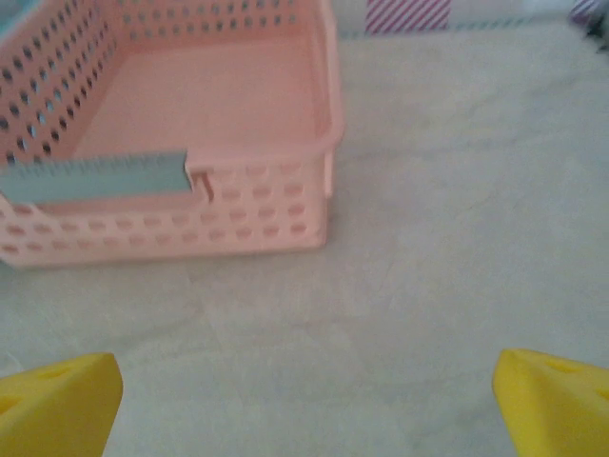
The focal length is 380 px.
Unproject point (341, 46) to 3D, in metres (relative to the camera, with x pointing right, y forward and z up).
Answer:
(0.041, 0.373, 0.184)

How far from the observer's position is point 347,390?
16.8cm

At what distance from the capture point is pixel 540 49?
0.34 metres

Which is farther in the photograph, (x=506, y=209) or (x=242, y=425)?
(x=506, y=209)

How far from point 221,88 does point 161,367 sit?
246mm

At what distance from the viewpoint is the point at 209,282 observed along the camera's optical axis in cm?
21.0

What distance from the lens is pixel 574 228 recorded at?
0.21m

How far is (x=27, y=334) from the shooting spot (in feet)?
0.65

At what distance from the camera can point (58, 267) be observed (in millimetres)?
225

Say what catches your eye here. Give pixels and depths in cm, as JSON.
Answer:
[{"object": "pink basket", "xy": [248, 204], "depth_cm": 17.9}]

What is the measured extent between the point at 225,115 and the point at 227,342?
19.3 cm

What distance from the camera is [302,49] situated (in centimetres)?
36.5

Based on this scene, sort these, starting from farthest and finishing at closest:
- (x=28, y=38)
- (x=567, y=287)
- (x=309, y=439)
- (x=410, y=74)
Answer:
(x=410, y=74)
(x=28, y=38)
(x=567, y=287)
(x=309, y=439)

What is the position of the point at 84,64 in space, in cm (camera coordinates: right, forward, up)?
(-18.4, 31.6, 14.1)

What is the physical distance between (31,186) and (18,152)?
0.12 m

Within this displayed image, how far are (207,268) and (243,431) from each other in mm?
90

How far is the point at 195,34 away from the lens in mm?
377

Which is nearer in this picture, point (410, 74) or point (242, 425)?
point (242, 425)
